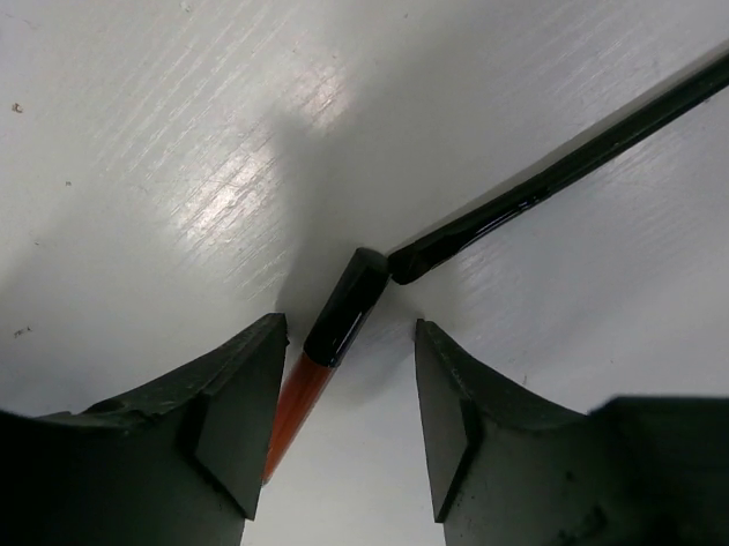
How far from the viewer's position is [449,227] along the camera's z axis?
0.445 feet

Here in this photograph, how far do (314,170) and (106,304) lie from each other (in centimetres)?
8.6

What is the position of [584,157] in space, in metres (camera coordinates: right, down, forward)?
(0.061, -0.032, 0.125)

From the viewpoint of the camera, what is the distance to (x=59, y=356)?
0.163 meters

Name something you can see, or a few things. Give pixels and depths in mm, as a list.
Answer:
- thin black pencil [573, 170]: 126 mm
- red-and-black pencil [330, 341]: 149 mm

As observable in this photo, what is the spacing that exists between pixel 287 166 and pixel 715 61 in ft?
0.378

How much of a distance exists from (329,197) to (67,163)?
7.8 centimetres

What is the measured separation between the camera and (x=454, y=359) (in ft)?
0.341

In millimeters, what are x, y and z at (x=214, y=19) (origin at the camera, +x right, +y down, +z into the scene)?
(-39, -65, 116)

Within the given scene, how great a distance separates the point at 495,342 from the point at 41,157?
0.152 m

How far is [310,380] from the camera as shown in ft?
0.518

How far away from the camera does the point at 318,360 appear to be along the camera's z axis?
155 millimetres

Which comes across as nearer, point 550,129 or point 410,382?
point 550,129

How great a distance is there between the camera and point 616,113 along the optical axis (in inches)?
4.78

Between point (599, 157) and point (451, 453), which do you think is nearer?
point (451, 453)

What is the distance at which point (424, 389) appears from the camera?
0.398 ft

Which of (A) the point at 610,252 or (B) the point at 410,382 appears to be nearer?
(A) the point at 610,252

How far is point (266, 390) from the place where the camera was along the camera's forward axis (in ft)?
0.414
